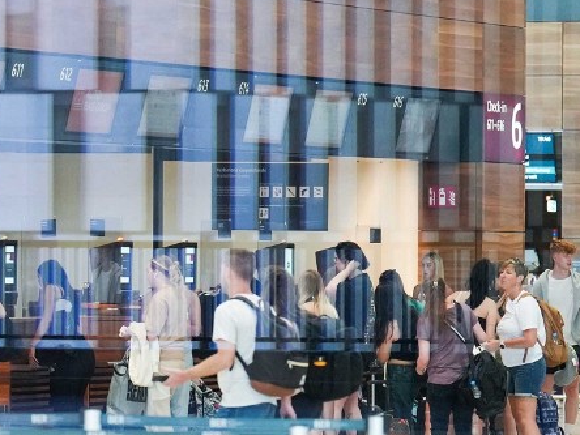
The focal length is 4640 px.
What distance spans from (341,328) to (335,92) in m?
9.95

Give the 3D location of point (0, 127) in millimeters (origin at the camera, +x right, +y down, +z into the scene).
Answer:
(-2047, -638, 32772)

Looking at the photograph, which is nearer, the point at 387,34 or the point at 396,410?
the point at 396,410

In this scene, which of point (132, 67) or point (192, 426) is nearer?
point (192, 426)

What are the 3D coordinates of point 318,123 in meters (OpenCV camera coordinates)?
(0.23, -0.77, 37.79)

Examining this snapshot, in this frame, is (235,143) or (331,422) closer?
(331,422)

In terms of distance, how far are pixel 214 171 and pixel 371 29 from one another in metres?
2.84

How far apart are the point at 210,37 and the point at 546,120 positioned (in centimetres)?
1560

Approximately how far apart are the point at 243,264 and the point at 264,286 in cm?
1351

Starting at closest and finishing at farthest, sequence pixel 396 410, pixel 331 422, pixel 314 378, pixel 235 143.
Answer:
pixel 331 422 < pixel 314 378 < pixel 396 410 < pixel 235 143

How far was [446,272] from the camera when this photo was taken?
40.9 m

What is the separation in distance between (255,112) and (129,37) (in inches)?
102

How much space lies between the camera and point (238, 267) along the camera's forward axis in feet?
71.9

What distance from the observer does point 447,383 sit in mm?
28316

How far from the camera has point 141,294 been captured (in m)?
35.0

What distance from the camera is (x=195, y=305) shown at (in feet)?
113

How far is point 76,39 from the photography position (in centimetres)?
3361

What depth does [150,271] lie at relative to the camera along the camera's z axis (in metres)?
33.9

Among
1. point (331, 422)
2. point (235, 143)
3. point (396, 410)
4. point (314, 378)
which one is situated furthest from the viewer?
point (235, 143)

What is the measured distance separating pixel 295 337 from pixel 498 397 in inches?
259

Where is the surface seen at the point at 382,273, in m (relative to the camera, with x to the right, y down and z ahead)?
(0.67, 0.41, 33.61)

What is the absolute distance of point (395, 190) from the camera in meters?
39.4

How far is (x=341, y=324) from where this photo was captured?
97.3 ft
